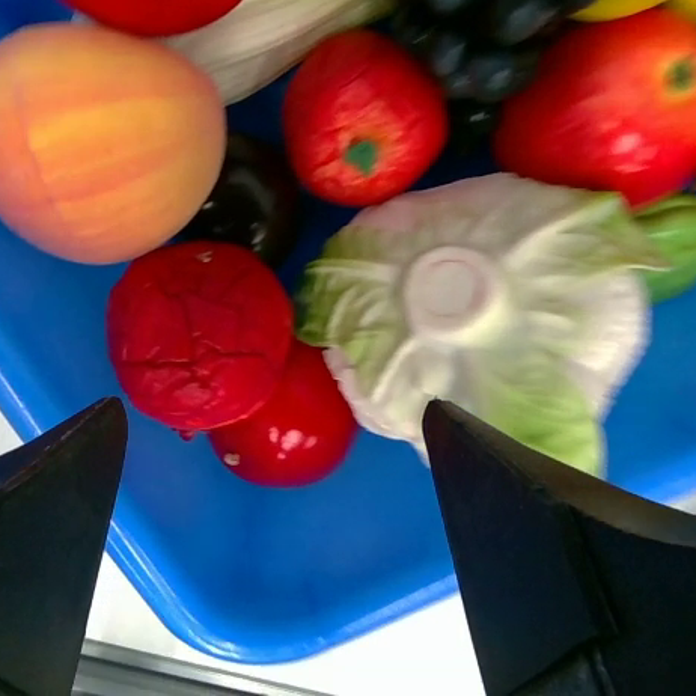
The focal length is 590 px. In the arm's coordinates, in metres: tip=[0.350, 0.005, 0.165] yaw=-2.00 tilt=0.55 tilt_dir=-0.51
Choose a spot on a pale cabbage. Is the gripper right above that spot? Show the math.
Pale cabbage: at (481, 312)
Spot straight below the gripper: (273, 350)
Gap right in the image ≈ 0.065 m
Gap up in the image ≈ 0.017 m
Image right, in the arm's axes = (cos(yaw), sin(yaw)) = (cos(-2.00), sin(-2.00)) = (-0.416, -0.909)
Image up, in the arm's axes = (-sin(yaw), cos(yaw)) = (0.909, -0.416)
Move = gap right × image right + gap up × image up = 0.065 × (-0.416, -0.909) + 0.017 × (0.909, -0.416) = (-0.012, -0.066) m
Goal = tip + move = (0.350, 0.005) + (-0.012, -0.066) = (0.338, -0.061) m
Length of the move = √((-0.012)² + (-0.066)²) = 0.067 m
Lined up (within 0.02 m)? 0.067 ≥ 0.02, so no
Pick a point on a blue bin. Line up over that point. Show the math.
Blue bin: at (255, 576)
Spot straight below the gripper: (273, 350)
Gap right in the image ≈ -0.006 m
Gap up in the image ≈ -0.096 m
Image right, in the arm's axes = (cos(yaw), sin(yaw)) = (cos(-2.00), sin(-2.00)) = (-0.416, -0.909)
Image up, in the arm's axes = (-sin(yaw), cos(yaw)) = (0.909, -0.416)
Move = gap right × image right + gap up × image up = -0.006 × (-0.416, -0.909) + (-0.096) × (0.909, -0.416) = (-0.085, 0.045) m
Goal = tip + move = (0.350, 0.005) + (-0.085, 0.045) = (0.265, 0.050) m
Length of the move = √((-0.085)² + 0.045²) = 0.096 m
Lined up to begin with (within 0.02 m)? 0.096 ≥ 0.02, so no
